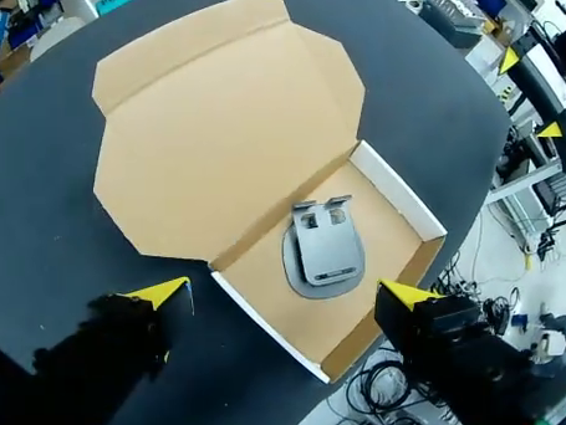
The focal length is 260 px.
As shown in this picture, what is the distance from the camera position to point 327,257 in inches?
9.33

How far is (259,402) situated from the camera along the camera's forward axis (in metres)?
0.21

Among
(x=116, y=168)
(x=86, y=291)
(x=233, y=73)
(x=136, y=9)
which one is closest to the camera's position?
(x=116, y=168)

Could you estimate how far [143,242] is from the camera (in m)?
0.17

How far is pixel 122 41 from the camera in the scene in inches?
11.26

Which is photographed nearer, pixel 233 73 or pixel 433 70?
pixel 233 73

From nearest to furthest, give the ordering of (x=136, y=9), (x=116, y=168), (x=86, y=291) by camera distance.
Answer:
(x=116, y=168) → (x=86, y=291) → (x=136, y=9)

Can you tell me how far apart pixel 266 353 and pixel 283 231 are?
12.2cm

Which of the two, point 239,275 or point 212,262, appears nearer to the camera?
point 212,262

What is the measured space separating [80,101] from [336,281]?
1.271ft

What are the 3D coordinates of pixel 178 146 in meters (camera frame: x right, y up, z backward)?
(-0.076, 0.047, -0.175)

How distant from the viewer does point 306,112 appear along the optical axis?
22.0cm

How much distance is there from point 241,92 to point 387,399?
3.760 ft

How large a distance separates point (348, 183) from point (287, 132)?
10.1 centimetres

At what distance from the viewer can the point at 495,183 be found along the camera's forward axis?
1242 mm

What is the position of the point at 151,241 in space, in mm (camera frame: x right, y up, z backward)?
(-96, -23, -175)

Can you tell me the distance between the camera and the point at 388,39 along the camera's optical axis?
37.1 centimetres

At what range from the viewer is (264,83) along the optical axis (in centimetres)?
19.7

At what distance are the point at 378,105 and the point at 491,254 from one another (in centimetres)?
152.5

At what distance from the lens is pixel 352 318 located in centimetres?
24.3

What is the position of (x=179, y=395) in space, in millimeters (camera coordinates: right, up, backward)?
(-101, -184, -199)

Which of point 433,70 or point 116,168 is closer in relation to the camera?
point 116,168

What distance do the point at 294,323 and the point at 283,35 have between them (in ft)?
0.87
